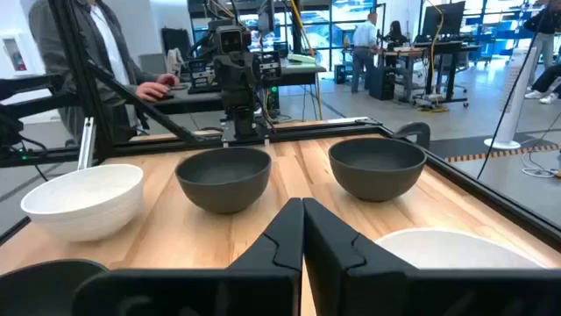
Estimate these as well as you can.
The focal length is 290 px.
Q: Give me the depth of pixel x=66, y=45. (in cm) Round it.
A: 62
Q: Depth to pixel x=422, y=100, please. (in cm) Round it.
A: 410
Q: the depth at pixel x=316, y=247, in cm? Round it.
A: 8
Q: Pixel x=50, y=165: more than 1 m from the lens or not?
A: No
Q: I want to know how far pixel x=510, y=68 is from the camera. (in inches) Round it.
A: 100
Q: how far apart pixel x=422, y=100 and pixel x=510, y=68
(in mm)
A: 1554
